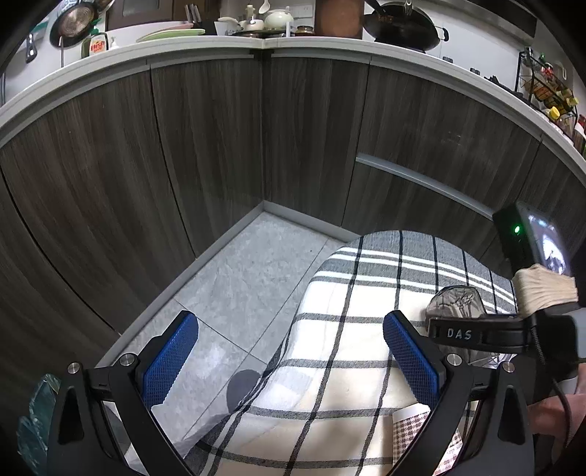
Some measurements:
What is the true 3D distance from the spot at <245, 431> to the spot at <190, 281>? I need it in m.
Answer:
0.770 meters.
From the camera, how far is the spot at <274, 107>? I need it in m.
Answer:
0.711 meters.
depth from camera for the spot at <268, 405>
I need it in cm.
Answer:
16.2 centimeters.
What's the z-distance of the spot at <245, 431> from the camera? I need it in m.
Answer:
0.142 meters.
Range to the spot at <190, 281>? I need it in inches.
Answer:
32.5 inches.
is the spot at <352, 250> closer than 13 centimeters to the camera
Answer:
No.
